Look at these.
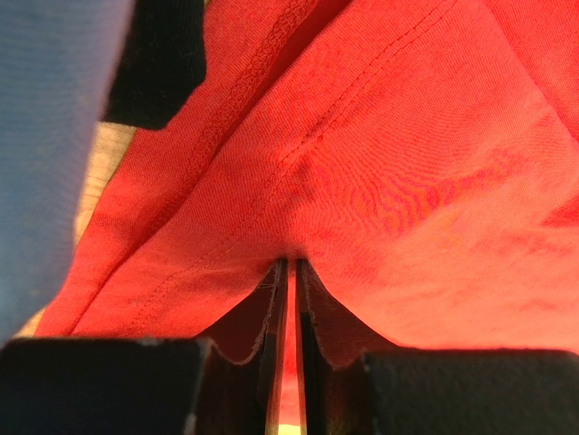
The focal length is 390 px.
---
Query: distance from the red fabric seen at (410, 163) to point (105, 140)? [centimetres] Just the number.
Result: 10.1
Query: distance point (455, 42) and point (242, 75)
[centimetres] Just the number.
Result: 6.9
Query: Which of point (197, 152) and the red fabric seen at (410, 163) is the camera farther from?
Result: red fabric seen at (410, 163)
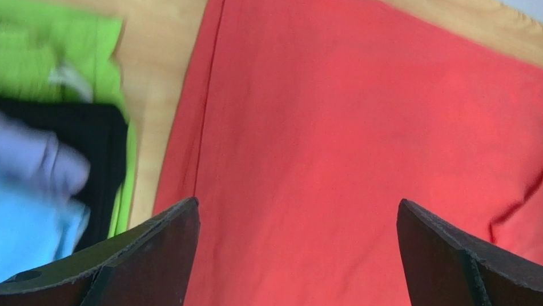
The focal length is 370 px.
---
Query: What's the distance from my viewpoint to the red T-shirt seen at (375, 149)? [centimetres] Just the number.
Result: 41.4
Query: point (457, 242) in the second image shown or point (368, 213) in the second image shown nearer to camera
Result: point (457, 242) in the second image shown
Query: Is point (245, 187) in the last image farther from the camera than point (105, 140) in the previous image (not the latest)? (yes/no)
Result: yes
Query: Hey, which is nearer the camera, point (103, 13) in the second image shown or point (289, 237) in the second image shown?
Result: point (103, 13) in the second image shown
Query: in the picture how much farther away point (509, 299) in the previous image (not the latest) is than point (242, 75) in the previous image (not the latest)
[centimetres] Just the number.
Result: 10.4
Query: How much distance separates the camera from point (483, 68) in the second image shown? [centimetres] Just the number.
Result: 46.9
